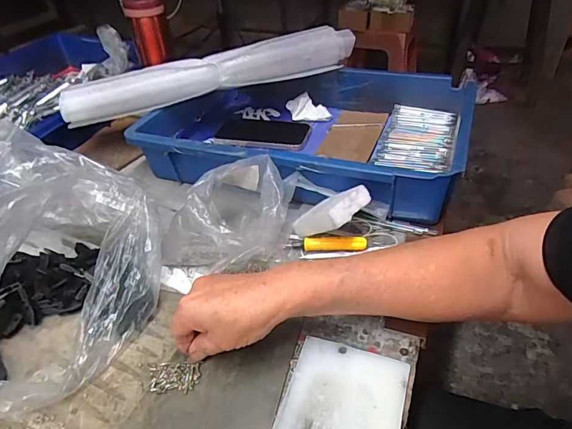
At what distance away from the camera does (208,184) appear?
44.4 cm

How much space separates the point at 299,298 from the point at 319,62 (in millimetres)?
443

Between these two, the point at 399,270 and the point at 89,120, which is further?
the point at 89,120

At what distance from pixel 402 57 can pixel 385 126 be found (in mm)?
1158

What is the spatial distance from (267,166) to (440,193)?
7.71 inches

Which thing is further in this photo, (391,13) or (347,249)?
(391,13)

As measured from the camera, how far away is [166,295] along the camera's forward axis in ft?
1.431

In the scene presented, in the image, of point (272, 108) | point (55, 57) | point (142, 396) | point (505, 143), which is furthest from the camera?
point (505, 143)

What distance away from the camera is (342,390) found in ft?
1.090

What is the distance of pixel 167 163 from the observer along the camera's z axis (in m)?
0.575

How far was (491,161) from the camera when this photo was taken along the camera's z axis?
5.149 feet

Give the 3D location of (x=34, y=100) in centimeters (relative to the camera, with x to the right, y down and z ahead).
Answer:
(-37.7, -17.0, 65.1)

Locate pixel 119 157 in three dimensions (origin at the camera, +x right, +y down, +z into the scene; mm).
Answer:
(-248, -85, 641)

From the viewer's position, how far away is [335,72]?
0.664m

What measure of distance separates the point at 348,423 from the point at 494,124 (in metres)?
1.772

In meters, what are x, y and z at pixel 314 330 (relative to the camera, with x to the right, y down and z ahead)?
(0.027, 0.110, 0.391)

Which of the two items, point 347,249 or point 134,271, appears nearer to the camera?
point 134,271

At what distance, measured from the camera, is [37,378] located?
37.0cm

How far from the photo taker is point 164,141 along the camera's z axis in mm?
530

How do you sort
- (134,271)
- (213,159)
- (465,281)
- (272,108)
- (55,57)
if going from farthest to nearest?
1. (55,57)
2. (272,108)
3. (213,159)
4. (134,271)
5. (465,281)

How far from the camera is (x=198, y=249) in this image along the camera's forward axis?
43.9cm

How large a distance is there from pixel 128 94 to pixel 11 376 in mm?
364

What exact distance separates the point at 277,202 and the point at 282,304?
0.540ft
